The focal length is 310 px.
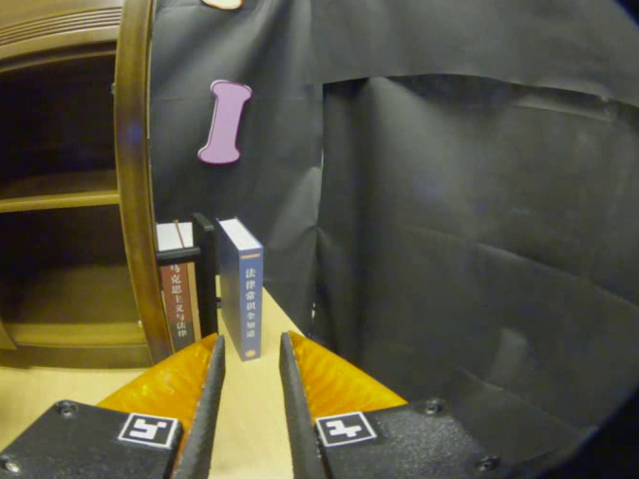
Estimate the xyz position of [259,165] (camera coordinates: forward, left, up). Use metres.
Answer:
(1.027, 0.205, 0.296)

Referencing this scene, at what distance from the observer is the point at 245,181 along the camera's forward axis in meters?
1.025

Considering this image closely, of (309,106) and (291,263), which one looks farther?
(291,263)

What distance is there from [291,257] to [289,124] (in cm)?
57.6

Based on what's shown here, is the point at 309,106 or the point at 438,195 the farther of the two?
the point at 309,106

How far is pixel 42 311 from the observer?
1.360ft

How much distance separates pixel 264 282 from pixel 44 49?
114.3 cm

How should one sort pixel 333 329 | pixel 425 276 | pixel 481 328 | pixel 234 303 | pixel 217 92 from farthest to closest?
pixel 333 329 > pixel 217 92 > pixel 425 276 > pixel 481 328 > pixel 234 303

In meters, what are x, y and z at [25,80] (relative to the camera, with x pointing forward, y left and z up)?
(0.233, 0.434, 0.281)

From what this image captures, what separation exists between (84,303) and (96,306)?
3.4 centimetres

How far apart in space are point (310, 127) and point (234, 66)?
376mm

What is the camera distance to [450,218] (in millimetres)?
657

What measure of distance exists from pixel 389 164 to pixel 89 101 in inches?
28.21

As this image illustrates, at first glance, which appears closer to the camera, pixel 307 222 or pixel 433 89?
pixel 433 89

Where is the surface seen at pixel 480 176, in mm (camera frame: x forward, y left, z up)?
(576, -354, 139)

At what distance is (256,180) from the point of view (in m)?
1.043

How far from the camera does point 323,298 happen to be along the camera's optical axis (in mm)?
1210

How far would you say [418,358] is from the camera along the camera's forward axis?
2.554 ft

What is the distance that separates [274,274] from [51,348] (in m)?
0.890

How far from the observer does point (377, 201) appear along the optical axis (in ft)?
2.688

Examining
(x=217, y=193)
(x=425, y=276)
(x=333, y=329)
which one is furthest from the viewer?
(x=333, y=329)

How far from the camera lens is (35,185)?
323 millimetres

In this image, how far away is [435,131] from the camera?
63.0 centimetres
